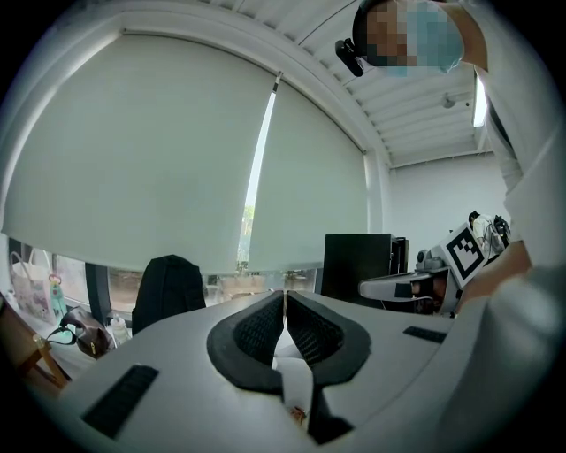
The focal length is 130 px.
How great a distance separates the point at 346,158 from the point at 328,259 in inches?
54.63

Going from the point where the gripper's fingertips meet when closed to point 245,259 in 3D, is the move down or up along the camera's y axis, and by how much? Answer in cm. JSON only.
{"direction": "down", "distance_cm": 13.9}

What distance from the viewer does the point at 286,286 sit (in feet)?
3.648

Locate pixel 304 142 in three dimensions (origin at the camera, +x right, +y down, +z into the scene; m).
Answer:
(0.186, -0.714, 1.027)

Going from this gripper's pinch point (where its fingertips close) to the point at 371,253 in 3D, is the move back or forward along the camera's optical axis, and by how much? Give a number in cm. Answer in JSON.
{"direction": "forward", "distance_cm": 40.7}

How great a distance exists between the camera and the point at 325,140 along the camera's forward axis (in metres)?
1.216

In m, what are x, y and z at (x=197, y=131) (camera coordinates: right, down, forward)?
(-0.466, -0.514, 0.565)

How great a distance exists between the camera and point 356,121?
1378 mm

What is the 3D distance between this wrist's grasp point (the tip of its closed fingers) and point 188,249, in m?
0.651

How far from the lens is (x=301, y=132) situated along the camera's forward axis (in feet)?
3.316

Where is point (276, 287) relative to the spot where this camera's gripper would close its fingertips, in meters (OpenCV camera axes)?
(-0.064, 0.486, 0.967)

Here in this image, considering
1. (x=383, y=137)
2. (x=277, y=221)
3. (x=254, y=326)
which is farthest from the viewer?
(x=383, y=137)

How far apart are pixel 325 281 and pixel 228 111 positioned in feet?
3.888

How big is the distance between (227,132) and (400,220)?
119.77 inches

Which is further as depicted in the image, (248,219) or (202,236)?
(248,219)

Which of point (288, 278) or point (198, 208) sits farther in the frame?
point (288, 278)

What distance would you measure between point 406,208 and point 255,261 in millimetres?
2948

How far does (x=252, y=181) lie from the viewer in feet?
2.521

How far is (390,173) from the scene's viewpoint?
2317mm

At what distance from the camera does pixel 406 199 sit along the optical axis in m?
2.063

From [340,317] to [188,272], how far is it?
2.020ft

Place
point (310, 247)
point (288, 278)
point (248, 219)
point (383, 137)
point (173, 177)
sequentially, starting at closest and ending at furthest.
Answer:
point (173, 177), point (248, 219), point (310, 247), point (288, 278), point (383, 137)

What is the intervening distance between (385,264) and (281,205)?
65.2 centimetres

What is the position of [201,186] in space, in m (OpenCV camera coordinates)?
(-0.413, -0.197, 0.599)

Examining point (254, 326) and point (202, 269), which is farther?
point (202, 269)

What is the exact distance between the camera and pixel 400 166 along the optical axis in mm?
2155

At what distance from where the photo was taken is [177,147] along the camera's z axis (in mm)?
511
